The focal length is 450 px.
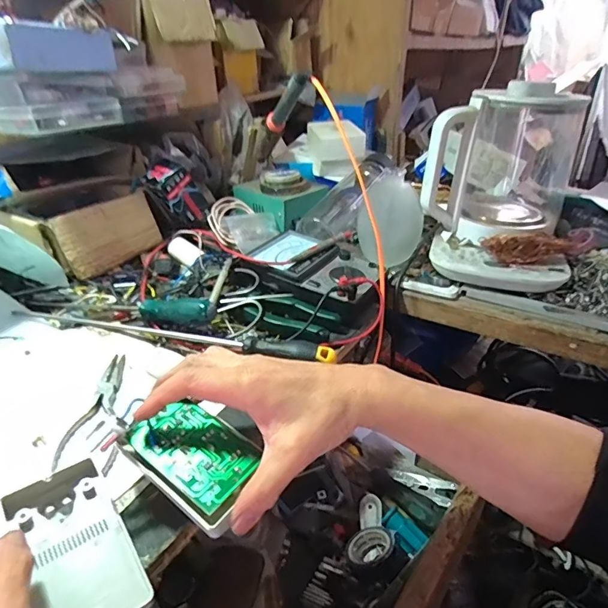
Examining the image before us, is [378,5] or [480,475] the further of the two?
[378,5]

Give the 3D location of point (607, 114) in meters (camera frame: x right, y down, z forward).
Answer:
(1.261, -0.790, 1.873)

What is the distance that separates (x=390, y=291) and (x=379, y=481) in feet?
0.777

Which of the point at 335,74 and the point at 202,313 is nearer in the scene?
the point at 202,313

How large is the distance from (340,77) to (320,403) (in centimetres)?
94.2

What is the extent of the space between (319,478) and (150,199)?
458mm

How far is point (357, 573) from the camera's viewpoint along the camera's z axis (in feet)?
1.479

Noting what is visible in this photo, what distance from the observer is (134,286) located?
0.587m

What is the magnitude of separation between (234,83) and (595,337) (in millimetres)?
738

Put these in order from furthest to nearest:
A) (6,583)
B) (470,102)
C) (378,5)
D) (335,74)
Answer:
(335,74)
(378,5)
(470,102)
(6,583)

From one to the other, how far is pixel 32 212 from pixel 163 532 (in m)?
0.505

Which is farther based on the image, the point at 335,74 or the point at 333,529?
the point at 335,74

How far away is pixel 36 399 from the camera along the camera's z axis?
440 millimetres

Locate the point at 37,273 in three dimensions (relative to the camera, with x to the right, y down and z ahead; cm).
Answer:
(-34.1, -3.9, 57.5)

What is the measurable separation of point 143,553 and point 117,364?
0.722 ft

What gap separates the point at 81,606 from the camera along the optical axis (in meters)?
0.283

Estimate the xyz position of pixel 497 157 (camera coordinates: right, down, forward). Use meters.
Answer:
(0.308, -0.232, 0.715)

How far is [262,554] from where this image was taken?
0.474 m

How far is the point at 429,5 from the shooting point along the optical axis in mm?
1054

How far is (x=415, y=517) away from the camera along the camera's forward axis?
485 mm

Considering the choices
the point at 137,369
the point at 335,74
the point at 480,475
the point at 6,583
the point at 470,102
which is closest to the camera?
the point at 6,583

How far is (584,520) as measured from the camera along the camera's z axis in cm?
32.7

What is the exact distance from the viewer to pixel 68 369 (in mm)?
471
